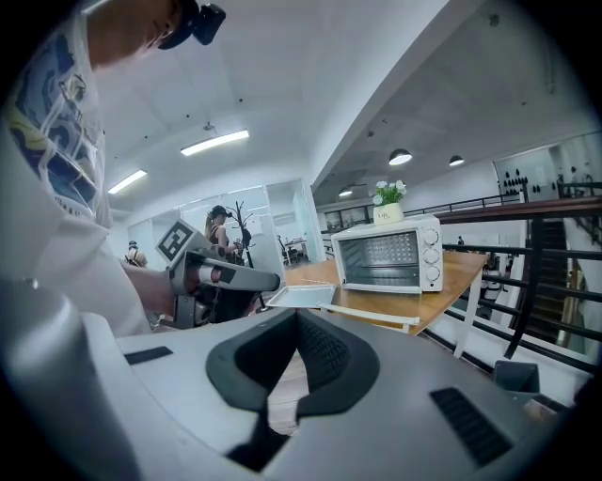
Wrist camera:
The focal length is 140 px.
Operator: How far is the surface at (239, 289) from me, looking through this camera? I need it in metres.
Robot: Approximately 0.162 m.
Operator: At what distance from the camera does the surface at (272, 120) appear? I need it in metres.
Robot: Roughly 2.258 m from the viewpoint.
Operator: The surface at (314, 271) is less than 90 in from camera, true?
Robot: Yes
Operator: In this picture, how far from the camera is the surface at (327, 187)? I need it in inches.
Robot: I'd estimate 190.8 in.
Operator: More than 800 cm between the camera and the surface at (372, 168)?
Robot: No
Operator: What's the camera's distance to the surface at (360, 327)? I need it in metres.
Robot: It's 0.074 m away.
